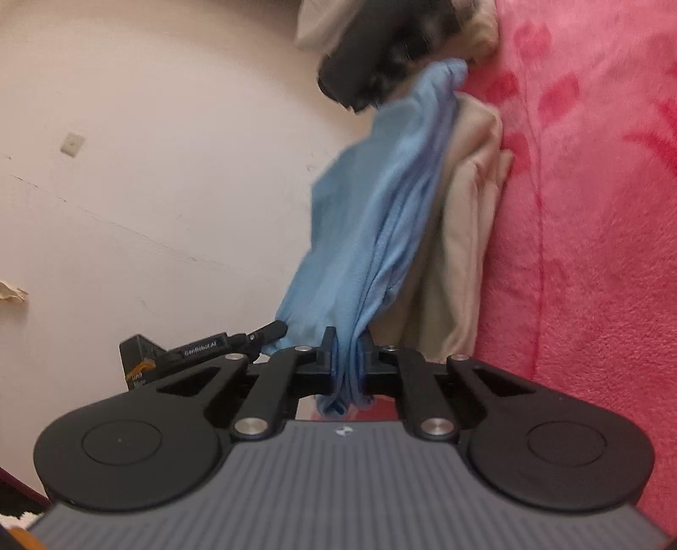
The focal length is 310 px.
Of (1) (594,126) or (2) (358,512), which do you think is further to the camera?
(1) (594,126)

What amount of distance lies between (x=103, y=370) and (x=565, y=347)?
3.755 feet

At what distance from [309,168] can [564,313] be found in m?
1.068

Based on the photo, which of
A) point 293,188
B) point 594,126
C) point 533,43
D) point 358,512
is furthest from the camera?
point 293,188

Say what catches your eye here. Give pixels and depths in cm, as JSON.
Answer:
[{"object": "beige garment", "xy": [461, 237], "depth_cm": 17.7}, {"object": "pink blanket", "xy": [593, 212], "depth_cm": 14.4}]

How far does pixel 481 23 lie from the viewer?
263 mm

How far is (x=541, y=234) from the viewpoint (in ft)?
0.581

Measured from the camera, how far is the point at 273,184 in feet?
3.478

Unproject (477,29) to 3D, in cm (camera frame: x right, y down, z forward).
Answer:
(15.4, -26.8, 26.5)

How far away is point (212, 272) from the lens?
95.0 cm

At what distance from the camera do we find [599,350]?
0.384 ft

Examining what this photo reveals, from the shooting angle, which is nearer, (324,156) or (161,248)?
(161,248)

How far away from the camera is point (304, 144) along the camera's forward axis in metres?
1.114

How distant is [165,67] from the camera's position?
0.922 metres

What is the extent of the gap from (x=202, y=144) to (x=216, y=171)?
0.390 ft

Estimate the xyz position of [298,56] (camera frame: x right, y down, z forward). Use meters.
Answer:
(-0.193, -0.877, 1.128)

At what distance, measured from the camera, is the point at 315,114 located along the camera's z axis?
44.91 inches

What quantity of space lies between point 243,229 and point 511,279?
3.068ft
